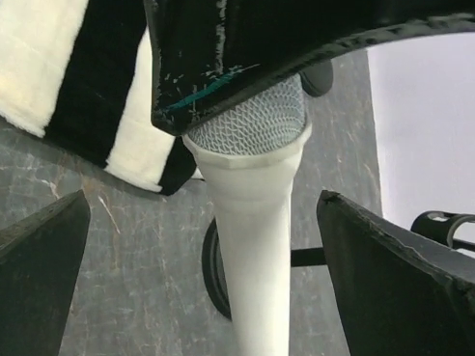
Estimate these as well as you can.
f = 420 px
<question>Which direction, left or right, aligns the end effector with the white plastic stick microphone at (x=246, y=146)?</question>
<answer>right</answer>
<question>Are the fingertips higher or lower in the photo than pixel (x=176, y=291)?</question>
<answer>higher</answer>
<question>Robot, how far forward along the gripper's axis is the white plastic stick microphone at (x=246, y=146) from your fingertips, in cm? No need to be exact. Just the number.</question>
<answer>1</answer>
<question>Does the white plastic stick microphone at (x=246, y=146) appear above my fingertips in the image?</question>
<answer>yes</answer>
